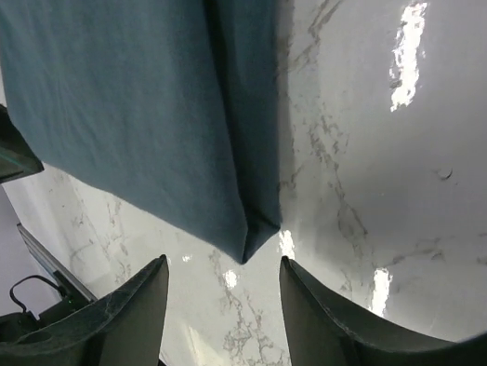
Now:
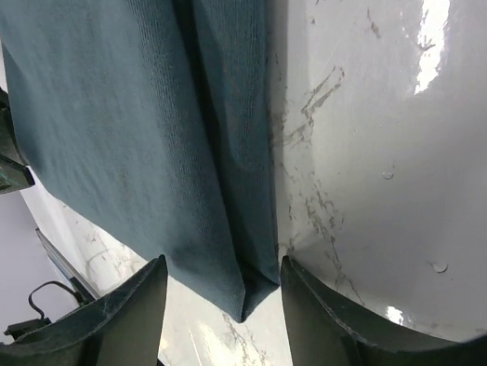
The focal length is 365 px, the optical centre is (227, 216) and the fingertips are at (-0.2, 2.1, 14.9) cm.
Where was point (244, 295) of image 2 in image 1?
[246, 234]
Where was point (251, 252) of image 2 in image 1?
[254, 190]
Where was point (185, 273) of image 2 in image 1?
[185, 213]
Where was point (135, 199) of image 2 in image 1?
[136, 138]
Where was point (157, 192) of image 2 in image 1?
[162, 122]
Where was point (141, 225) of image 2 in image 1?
[142, 166]
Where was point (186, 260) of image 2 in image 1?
[188, 196]
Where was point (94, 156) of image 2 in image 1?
[93, 100]
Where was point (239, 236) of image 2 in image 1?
[242, 171]
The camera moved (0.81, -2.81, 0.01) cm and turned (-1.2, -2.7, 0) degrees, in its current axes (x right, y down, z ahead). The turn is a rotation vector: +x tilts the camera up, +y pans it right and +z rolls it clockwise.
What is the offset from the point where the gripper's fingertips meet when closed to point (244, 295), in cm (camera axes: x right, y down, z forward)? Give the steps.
Same point in image 1: (246, 234)
Lens distortion: small
Corrected for the turn = (246, 234) rotated by (1.2, 2.7, 0) degrees = (263, 226)
Parallax in y = 226 - 295 = -69 px
Pixels from centre = 226 - 216 = 10 px
Depth = (focal length * move down - pixels from centre * move ahead) / parallax = (365 * (-2.81) - 10 * 0.01) / (-69) = (-1025.65 - 0.1) / (-69) = -1025.75 / (-69) = 14.9 cm
Right of the camera = (x - centre x) * depth / focal length = (244 - 227) * 14.9 / 365 = 0.7 cm
Down from the camera = (y - centre y) * depth / focal length = (295 - 216) * 14.9 / 365 = 3.2 cm
From the fingertips = (right, down, depth) - fingertips = (0.7, 3.2, 14.9) - (-0.2, 2.1, 14.9) = (0.9, 1.1, 0.0) cm
If I closed now, would that point be between the fingertips? yes
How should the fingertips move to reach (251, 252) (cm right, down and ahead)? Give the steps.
Same point in image 1: (254, 190)
Lens distortion: small
Corrected for the turn = (254, 190) rotated by (1.2, 2.7, 0) degrees = (271, 182)
Parallax in y = 182 - 252 = -70 px
Pixels from centre = 182 - 216 = -34 px
Depth = (focal length * move down - pixels from centre * move ahead) / parallax = (365 * (-2.81) - (-34) * 0.01) / (-70) = (-1025.65 - (-0.34)) / (-70) = -1025.31 / (-70) = 14.6 cm
Right of the camera = (x - centre x) * depth / focal length = (251 - 227) * 14.6 / 365 = 1.0 cm
Down from the camera = (y - centre y) * depth / focal length = (252 - 216) * 14.6 / 365 = 1.4 cm
From the fingertips = (right, down, depth) - fingertips = (1.0, 1.4, 14.6) - (-0.2, 2.1, 14.9) = (1.2, -0.7, -0.3) cm
If I closed now, would that point be between the fingertips? yes
